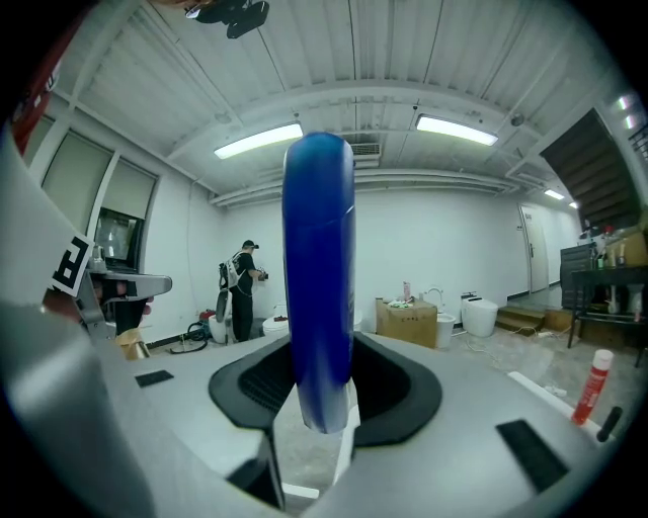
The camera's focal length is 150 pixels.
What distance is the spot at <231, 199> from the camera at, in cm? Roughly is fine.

Approximately 259 centimeters

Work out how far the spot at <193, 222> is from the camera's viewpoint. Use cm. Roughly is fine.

Approximately 224 centimeters

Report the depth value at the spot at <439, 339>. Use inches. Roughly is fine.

Approximately 62 inches

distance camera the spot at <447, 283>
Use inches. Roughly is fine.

Approximately 86 inches

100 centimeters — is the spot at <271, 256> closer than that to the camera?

No

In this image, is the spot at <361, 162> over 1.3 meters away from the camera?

Yes

